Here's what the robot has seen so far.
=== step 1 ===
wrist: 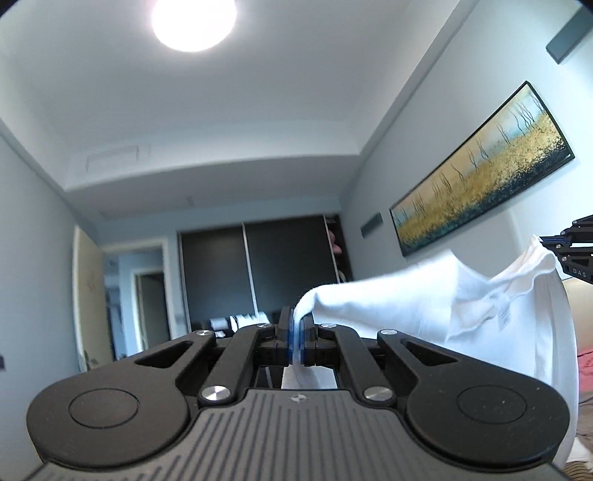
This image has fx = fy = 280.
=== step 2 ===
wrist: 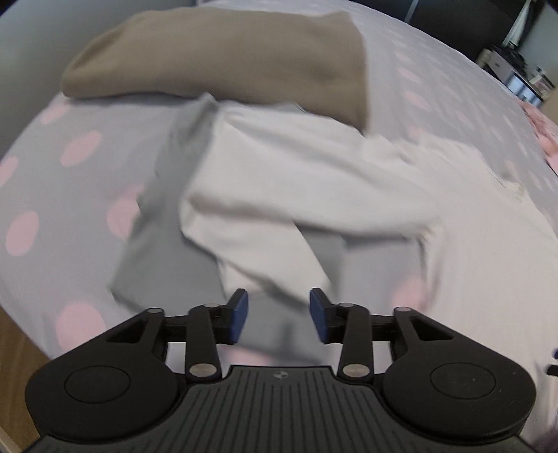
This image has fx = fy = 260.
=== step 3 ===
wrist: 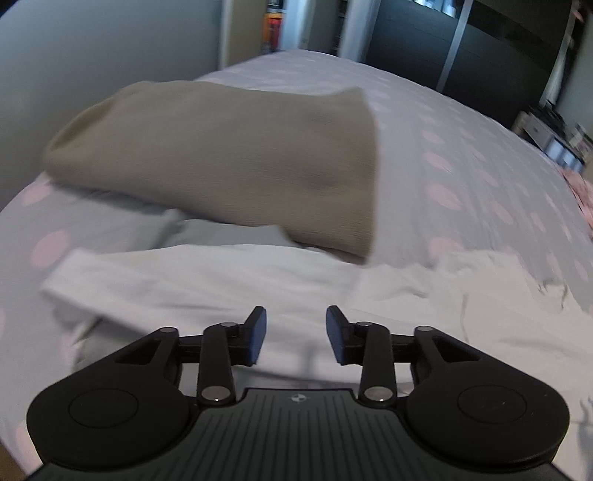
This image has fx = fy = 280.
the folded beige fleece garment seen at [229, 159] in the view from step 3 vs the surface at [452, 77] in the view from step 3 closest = folded beige fleece garment seen at [229, 159] in the view from step 3
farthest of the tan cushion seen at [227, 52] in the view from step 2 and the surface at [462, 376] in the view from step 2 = tan cushion seen at [227, 52] in the view from step 2
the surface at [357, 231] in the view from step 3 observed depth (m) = 0.29
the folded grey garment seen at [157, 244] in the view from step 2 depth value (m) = 0.22
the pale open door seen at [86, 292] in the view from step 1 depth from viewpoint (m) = 1.81
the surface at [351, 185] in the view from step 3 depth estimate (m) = 0.31
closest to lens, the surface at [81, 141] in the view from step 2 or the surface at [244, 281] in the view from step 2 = surface at [244, 281] in the view from step 2
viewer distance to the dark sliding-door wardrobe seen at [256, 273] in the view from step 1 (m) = 2.68
